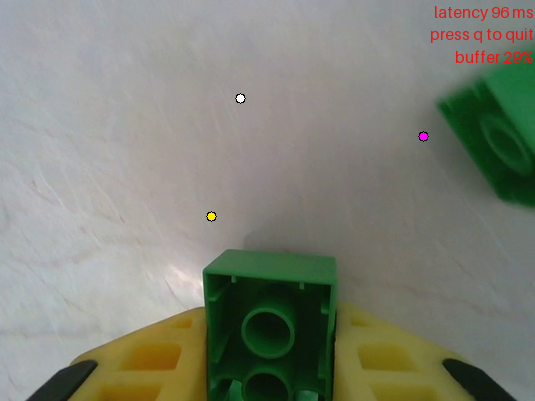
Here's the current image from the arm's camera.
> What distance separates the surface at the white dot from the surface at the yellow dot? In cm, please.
roughly 3.7 centimeters
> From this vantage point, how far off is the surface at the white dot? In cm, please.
roughly 9.5 centimeters
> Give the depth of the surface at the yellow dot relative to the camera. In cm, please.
roughly 10.2 centimeters
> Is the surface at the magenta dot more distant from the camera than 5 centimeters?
yes
